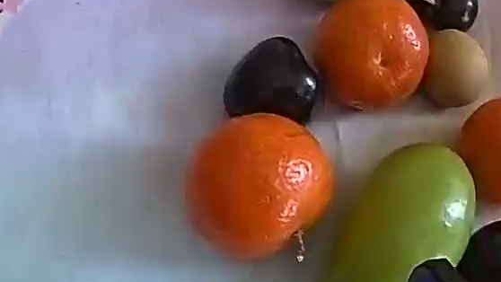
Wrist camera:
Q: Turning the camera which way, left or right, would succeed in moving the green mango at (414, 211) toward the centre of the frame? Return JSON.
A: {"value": "right"}
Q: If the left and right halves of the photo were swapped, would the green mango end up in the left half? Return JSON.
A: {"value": "yes"}
